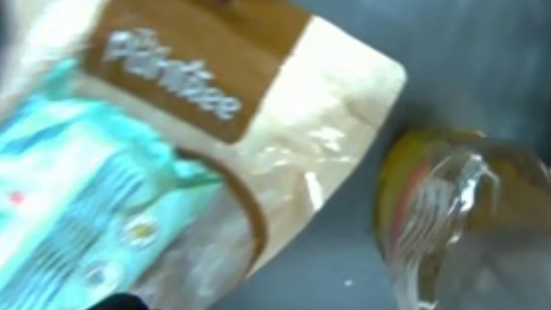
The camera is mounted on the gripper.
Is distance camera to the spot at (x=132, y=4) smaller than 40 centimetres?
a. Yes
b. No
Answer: a
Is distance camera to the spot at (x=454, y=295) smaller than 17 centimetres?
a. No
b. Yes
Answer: b
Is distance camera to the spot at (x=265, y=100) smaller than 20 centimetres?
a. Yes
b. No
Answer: b
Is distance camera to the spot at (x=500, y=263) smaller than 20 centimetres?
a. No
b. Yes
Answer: b
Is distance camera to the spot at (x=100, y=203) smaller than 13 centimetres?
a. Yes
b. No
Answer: b
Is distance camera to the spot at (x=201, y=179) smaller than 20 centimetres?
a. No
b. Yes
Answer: a
